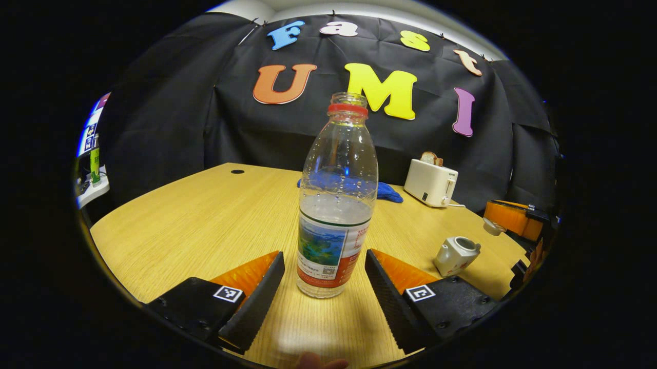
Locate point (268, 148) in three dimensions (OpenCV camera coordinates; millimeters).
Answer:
(-254, -188, 648)

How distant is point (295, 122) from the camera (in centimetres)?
61.2

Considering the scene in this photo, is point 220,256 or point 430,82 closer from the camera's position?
point 220,256

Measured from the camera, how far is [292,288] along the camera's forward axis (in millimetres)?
142

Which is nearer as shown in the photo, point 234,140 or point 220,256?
point 220,256

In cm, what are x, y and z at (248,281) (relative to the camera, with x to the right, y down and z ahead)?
(-5.5, 7.3, 8.5)

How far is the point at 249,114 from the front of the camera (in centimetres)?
60.3

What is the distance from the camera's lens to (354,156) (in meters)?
0.097

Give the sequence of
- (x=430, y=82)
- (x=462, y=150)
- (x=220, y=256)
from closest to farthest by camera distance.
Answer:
1. (x=220, y=256)
2. (x=430, y=82)
3. (x=462, y=150)

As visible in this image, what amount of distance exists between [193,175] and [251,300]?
1.923 feet

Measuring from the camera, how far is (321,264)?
112 mm

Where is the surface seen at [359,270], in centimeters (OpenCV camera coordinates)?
(4.1, 12.1, 18.4)

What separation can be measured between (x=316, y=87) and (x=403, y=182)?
0.609 meters

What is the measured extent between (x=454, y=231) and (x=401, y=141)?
0.466m

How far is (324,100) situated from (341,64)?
236mm

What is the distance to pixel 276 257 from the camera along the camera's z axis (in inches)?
4.96

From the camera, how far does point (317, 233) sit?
10.6cm

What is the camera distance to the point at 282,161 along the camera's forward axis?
2.184 feet

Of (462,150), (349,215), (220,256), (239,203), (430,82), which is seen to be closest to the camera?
(349,215)

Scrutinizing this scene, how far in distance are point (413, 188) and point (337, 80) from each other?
590 millimetres

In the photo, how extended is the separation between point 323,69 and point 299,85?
139 mm

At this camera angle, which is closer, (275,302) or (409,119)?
(275,302)

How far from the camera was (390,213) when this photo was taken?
385 millimetres
